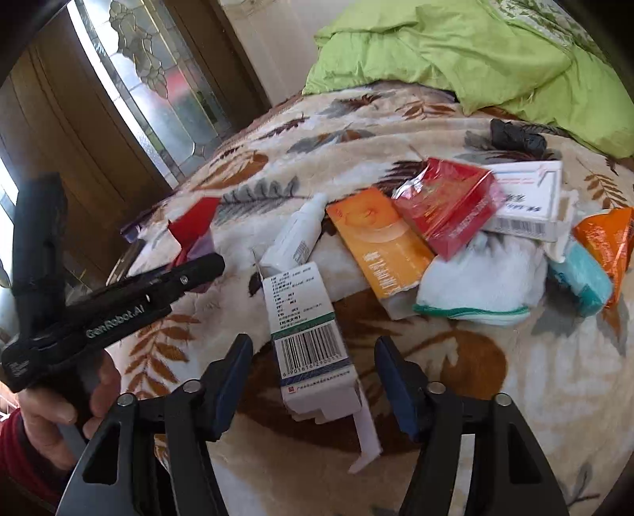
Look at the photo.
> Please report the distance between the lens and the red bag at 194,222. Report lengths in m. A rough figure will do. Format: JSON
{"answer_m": 0.15}
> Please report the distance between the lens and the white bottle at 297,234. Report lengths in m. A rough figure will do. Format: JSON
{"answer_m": 0.18}
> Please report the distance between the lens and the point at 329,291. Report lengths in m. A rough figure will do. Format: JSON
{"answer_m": 0.17}
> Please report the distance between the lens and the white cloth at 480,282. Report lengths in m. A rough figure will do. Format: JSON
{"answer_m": 0.11}
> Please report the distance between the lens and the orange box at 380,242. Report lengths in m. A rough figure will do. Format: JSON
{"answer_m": 0.15}
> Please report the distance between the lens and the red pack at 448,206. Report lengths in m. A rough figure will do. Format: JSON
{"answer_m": 0.12}
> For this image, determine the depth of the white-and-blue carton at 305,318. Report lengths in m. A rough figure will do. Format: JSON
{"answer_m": 0.12}
